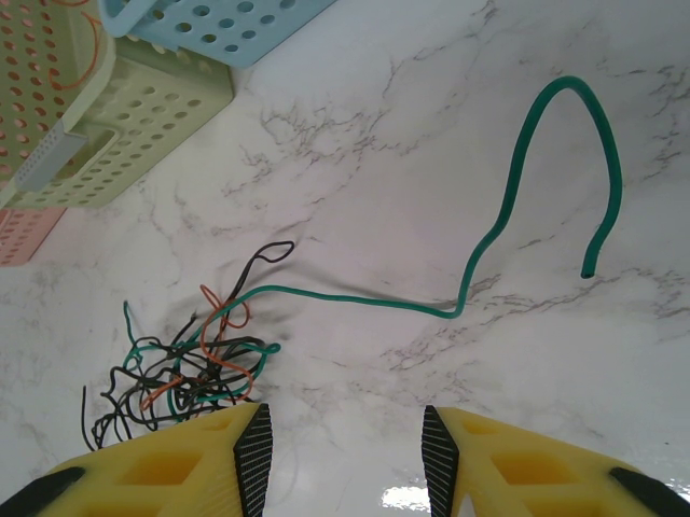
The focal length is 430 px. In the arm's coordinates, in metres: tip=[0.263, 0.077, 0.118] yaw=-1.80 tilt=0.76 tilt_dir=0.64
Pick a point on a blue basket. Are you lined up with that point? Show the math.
Blue basket: pixel (235, 32)
Where the gripper would land, going straight down: (498, 347)
Gap right in the picture ≈ -0.127 m
Gap up in the picture ≈ 0.159 m
Picture right, in the arm's axes = (cos(yaw), sin(yaw)) = (cos(-1.80), sin(-1.80)) = (-0.227, -0.974)
Picture up, in the arm's axes = (-sin(yaw), cos(yaw)) = (0.974, -0.227)
Move = gap right × picture right + gap up × picture up = -0.127 × (-0.227, -0.974) + 0.159 × (0.974, -0.227) = (0.184, 0.088) m
Goal = tip + move = (0.263, 0.077) + (0.184, 0.088) = (0.447, 0.165) m
Length of the move = √(0.184² + 0.088²) = 0.204 m
Lined up (within 0.02 m)? 0.204 ≥ 0.02, so no
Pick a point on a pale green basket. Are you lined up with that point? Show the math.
Pale green basket: pixel (147, 96)
Where the gripper would land, going straight down: (498, 347)
Gap right in the picture ≈ -0.177 m
Gap up in the picture ≈ 0.130 m
Picture right, in the arm's axes = (cos(yaw), sin(yaw)) = (cos(-1.80), sin(-1.80)) = (-0.227, -0.974)
Picture up, in the arm's axes = (-sin(yaw), cos(yaw)) = (0.974, -0.227)
Move = gap right × picture right + gap up × picture up = -0.177 × (-0.227, -0.974) + 0.130 × (0.974, -0.227) = (0.167, 0.143) m
Goal = tip + move = (0.263, 0.077) + (0.167, 0.143) = (0.430, 0.220) m
Length of the move = √(0.167² + 0.143²) = 0.220 m
Lined up (within 0.02 m)? 0.220 ≥ 0.02, so no
